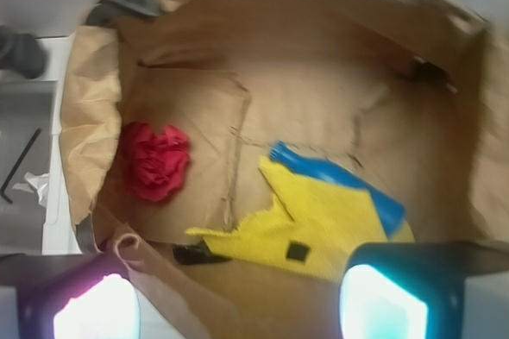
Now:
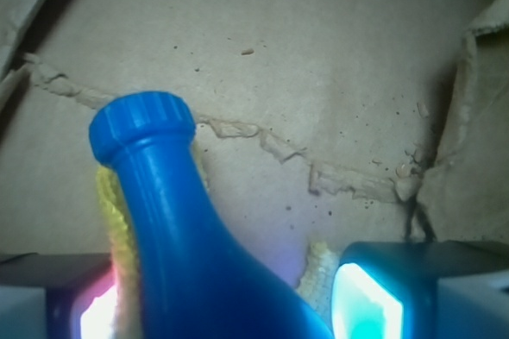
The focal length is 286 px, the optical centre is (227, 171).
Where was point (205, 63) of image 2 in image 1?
[289, 129]
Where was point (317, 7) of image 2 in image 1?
[318, 104]
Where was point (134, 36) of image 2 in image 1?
[267, 125]
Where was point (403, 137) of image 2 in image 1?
[349, 140]
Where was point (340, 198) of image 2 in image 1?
[333, 160]
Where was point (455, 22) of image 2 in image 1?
[363, 98]
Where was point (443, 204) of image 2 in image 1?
[362, 157]
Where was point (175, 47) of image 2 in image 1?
[279, 126]
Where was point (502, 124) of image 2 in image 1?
[379, 130]
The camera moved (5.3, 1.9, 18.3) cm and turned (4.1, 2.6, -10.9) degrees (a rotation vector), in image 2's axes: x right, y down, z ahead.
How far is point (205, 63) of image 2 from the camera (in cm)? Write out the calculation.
Same point in image 1: (289, 129)
Lens distortion: small
With the camera's turn undone = (289, 129) rotated by (-4.1, -2.6, 10.9) degrees = (280, 161)
Parallax in y = 161 − 63 = 98 px
Pixels from centre = 161 − 171 = -10 px
Depth = (focal length × move down − pixels from centre × move ahead) / parallax = (286 × 1.9 − (-10) × 18.3) / 98 = (543.4 − (-183)) / 98 = 726.4 / 98 = 7.4 cm
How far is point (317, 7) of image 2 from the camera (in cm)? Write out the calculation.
Same point in image 1: (318, 104)
Lens distortion: too large to triangulate
Depth by eye ≈ 7.4 cm
